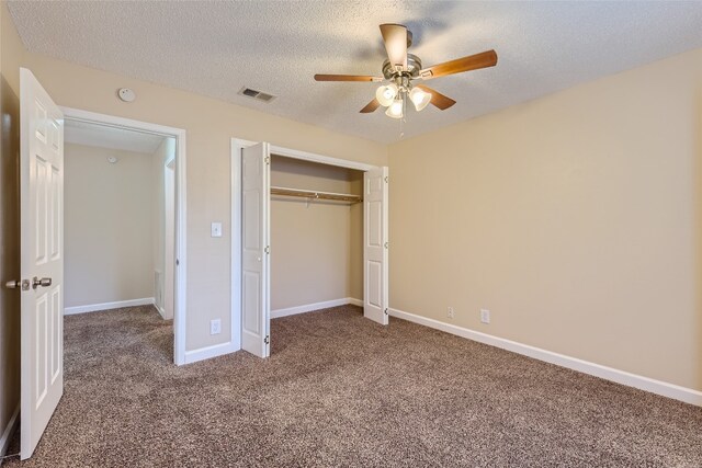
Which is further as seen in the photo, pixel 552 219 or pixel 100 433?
pixel 552 219

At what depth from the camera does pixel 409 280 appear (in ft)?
14.5

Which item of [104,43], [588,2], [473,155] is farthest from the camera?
[473,155]

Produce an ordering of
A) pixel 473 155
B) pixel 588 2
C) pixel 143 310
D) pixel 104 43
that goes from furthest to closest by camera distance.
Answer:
1. pixel 143 310
2. pixel 473 155
3. pixel 104 43
4. pixel 588 2

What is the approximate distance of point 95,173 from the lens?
4891 mm

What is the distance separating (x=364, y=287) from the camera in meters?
4.60

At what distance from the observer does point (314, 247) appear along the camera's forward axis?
496 centimetres

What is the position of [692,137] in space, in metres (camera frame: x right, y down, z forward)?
(2.34, -0.66, 2.33)

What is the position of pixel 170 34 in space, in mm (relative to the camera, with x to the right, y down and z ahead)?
(-1148, -1271, 2166)

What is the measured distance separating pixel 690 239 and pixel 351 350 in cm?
276

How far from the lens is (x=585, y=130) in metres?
2.82

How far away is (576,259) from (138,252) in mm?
5718

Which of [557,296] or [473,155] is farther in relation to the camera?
[473,155]

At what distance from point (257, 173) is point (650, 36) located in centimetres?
303

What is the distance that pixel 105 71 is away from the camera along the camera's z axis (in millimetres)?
2627

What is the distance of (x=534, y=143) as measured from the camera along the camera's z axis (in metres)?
3.14

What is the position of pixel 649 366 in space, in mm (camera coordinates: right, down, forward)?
(2203, 978, 2508)

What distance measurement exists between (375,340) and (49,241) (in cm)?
283

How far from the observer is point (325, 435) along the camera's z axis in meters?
1.97

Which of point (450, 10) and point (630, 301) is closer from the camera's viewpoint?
point (450, 10)

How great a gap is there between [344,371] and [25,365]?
2015mm

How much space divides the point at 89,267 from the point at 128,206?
3.35 ft

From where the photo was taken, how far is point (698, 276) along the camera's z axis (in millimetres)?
2316
